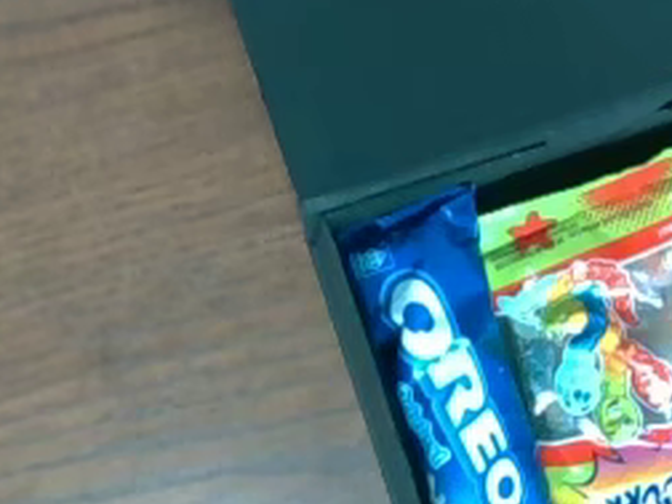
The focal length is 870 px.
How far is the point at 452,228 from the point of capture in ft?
1.005

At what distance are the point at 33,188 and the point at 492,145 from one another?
18.5 cm

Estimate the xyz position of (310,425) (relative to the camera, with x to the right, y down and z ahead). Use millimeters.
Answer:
(-10, 67, 342)

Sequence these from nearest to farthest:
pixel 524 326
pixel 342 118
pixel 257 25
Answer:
1. pixel 342 118
2. pixel 257 25
3. pixel 524 326

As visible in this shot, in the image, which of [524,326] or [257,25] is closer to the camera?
[257,25]

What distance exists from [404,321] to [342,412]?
2.39 inches

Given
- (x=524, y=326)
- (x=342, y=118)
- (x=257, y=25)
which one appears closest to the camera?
(x=342, y=118)

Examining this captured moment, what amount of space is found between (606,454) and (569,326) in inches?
1.93

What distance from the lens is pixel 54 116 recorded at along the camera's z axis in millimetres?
346

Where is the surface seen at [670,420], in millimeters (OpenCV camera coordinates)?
(122, 61, 323)

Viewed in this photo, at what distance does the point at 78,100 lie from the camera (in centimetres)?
34.6

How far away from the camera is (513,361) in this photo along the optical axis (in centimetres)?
32.6

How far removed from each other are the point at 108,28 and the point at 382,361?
6.90 inches

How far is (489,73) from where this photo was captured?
28.3 centimetres

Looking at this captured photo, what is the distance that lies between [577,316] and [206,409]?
0.477 feet

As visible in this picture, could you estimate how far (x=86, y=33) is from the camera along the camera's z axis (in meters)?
0.348

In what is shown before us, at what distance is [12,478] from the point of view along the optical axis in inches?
13.24

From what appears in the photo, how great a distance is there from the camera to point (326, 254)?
270 mm

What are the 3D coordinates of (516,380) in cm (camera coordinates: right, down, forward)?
(6.6, 4.7, 32.6)

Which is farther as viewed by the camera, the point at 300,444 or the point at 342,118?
the point at 300,444

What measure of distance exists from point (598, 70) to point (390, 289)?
10.0cm

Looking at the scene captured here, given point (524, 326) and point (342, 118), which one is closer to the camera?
point (342, 118)

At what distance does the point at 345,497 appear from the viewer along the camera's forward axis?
1.118 ft
